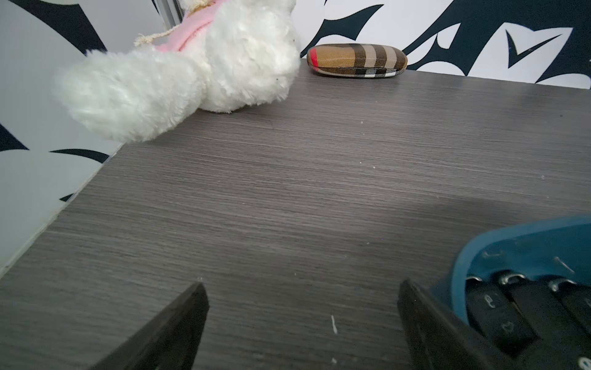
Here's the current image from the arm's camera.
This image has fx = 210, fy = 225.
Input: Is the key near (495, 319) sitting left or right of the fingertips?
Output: right
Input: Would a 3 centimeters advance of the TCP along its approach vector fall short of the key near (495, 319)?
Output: no
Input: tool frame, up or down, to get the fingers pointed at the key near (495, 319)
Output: down
